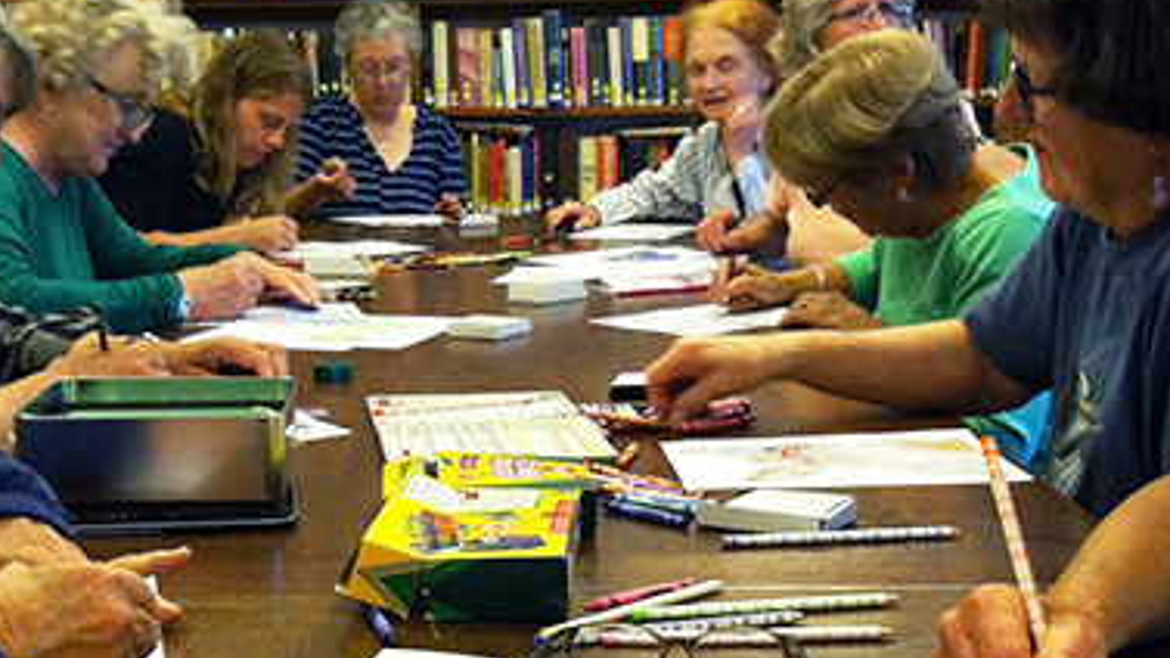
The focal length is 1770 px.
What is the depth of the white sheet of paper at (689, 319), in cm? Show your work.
Opposite edges: (591, 323), (786, 309)
Actual span ≈ 32.1 cm
Span in the image = √((786 − 591)² + (323 − 309)²) = 196 px
Depth = focal length × actual span / span in the image = 1770 × 32.1 / 196 = 289.9 cm
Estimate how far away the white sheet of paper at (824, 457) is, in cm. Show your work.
Opposite edges: (669, 467), (983, 455)
Actual span ≈ 32.7 cm
Span in the image = √((983 − 669)² + (467 − 455)²) = 314 px
Depth = focal length × actual span / span in the image = 1770 × 32.7 / 314 = 184.3 cm
